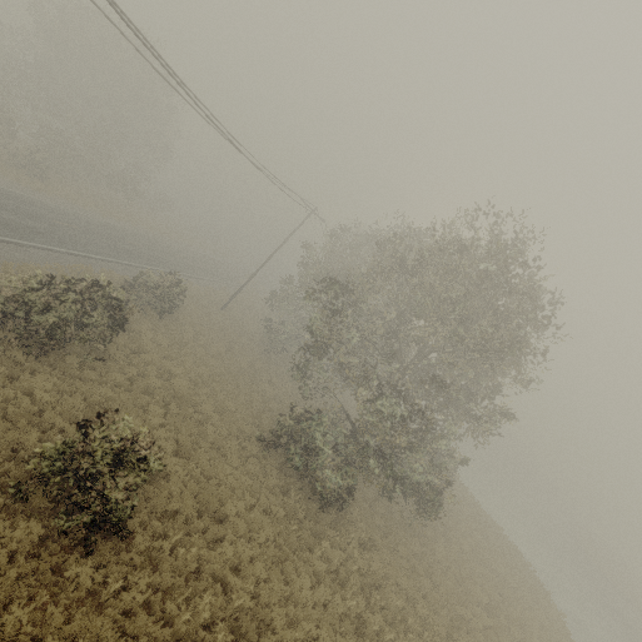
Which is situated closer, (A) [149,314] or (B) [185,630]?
(B) [185,630]

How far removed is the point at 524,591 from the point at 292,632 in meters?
20.0

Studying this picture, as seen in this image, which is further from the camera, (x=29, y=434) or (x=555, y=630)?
(x=555, y=630)

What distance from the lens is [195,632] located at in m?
9.42

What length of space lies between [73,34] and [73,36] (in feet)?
0.76

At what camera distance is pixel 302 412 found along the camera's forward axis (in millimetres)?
19107

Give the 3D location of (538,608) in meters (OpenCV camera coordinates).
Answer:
(12.66, 16.74, 21.87)

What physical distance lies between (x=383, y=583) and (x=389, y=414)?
6.63 metres

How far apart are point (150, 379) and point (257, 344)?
54.5 feet

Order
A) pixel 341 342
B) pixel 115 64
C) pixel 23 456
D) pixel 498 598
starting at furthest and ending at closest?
pixel 115 64, pixel 498 598, pixel 341 342, pixel 23 456

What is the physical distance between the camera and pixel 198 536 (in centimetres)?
1126

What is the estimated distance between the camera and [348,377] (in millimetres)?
19724

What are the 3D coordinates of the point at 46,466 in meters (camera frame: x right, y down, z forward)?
(-6.02, 3.24, 9.06)

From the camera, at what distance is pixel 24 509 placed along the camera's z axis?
9.51 metres

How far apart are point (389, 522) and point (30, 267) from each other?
71.5ft

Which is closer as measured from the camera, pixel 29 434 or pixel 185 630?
pixel 185 630

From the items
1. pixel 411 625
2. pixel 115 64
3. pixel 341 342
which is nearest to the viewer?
pixel 411 625

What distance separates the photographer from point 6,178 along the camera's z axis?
2999cm
